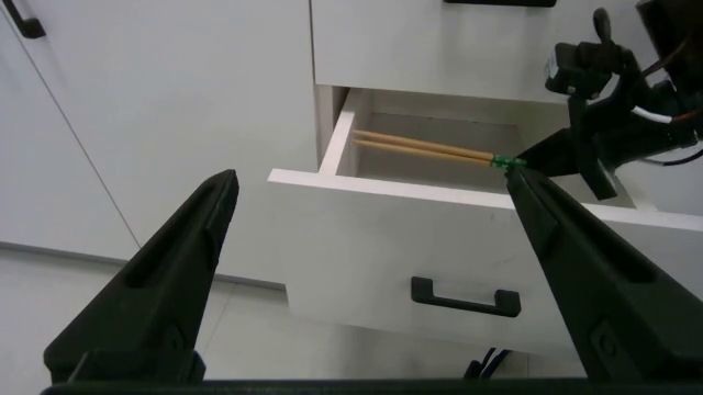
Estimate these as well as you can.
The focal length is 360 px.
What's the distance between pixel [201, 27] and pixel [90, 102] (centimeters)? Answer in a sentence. The vector from pixel [201, 27] to pixel [90, 102] has a length of 21.9 cm.
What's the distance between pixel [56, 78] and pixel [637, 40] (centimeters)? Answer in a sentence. The vector from pixel [56, 78] to pixel [637, 40] has a length of 68.5 cm.
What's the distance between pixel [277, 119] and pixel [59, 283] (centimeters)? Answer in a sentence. The vector from pixel [277, 119] to pixel [59, 283] has a length of 74.0 cm.
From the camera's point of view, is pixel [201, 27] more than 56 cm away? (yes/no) no
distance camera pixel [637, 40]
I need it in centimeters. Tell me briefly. The picture puts pixel [637, 40] at a depth of 35.3 cm.
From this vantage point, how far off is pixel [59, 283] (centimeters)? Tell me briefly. The scene depth at pixel [59, 283] is 83.1 cm.
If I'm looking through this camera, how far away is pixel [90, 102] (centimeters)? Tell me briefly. In camera coordinates, pixel [90, 102] has a depth of 49.8 cm.
